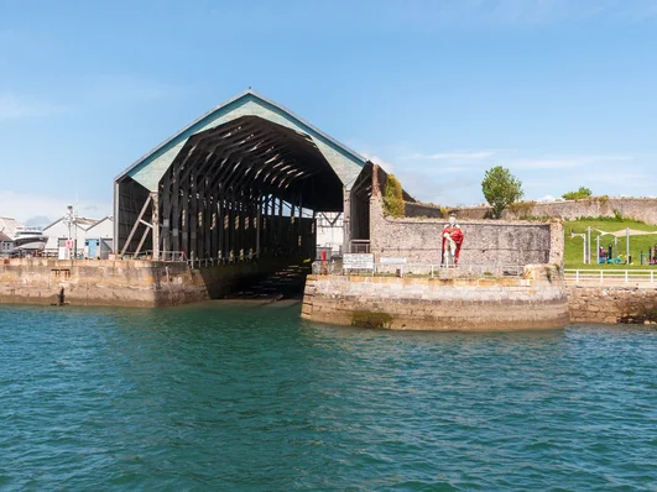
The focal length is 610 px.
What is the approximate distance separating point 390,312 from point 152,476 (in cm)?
2353

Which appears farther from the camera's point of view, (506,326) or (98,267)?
(98,267)

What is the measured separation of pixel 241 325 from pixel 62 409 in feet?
63.2

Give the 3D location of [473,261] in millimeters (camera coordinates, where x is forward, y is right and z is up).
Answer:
(45127, 10778, -1150)

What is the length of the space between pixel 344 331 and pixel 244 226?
131ft

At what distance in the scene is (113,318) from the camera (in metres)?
40.8

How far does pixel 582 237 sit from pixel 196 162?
4840cm

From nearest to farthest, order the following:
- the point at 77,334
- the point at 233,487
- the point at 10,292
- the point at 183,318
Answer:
the point at 233,487 → the point at 77,334 → the point at 183,318 → the point at 10,292

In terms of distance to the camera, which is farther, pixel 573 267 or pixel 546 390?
pixel 573 267

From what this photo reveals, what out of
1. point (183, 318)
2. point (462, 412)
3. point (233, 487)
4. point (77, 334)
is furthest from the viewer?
point (183, 318)

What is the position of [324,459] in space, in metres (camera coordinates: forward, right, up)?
(15.47, -0.10, -5.45)

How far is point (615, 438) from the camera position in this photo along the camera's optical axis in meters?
17.2

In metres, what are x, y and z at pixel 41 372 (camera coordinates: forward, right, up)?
(24.23, -11.50, -5.08)

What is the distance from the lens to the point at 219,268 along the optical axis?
191ft

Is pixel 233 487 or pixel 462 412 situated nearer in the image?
pixel 233 487

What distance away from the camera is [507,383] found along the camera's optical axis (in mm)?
22943

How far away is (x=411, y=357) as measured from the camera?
27653mm

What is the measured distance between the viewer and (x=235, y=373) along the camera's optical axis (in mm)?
24457

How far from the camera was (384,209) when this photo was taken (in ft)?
150

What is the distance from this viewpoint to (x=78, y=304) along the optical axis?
47752 mm

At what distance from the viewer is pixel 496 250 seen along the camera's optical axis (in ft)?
147

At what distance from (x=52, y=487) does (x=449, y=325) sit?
2567cm

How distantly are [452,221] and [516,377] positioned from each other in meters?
17.4
